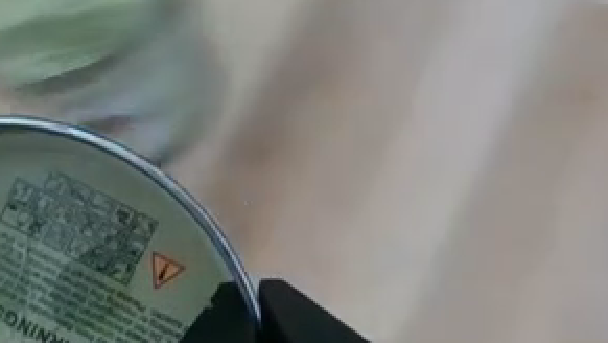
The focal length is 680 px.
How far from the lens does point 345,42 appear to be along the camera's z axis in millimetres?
441

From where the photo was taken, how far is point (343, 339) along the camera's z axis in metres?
0.084

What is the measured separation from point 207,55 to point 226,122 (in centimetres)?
4.9

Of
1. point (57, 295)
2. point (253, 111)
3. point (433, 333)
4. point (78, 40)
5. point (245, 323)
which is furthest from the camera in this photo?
point (253, 111)

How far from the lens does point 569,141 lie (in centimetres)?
42.2

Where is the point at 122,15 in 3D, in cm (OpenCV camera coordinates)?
(-7.8, -6.7, 28.3)

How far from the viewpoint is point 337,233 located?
1.311 ft

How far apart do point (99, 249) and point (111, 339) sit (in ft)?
0.052

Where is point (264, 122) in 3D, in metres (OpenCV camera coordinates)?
(-0.026, -0.030, 0.421)

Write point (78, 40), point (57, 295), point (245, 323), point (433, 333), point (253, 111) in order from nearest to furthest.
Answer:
point (245, 323) < point (57, 295) < point (78, 40) < point (433, 333) < point (253, 111)

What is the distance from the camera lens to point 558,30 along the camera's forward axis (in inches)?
17.56

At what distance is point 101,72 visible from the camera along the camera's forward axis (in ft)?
0.908

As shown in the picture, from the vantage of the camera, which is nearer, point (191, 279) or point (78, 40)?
point (191, 279)

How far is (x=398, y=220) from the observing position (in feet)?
1.323

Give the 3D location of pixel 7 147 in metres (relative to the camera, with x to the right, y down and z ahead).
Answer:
(-0.052, -0.004, 0.112)

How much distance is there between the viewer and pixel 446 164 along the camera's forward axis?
0.415 m

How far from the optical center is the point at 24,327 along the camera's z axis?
113 millimetres

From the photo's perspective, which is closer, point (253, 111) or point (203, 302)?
point (203, 302)

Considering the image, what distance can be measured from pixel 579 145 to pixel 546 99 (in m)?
0.033

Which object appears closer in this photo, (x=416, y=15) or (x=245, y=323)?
(x=245, y=323)

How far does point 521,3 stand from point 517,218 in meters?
0.140

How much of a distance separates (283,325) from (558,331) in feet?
1.095

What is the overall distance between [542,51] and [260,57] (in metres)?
0.170
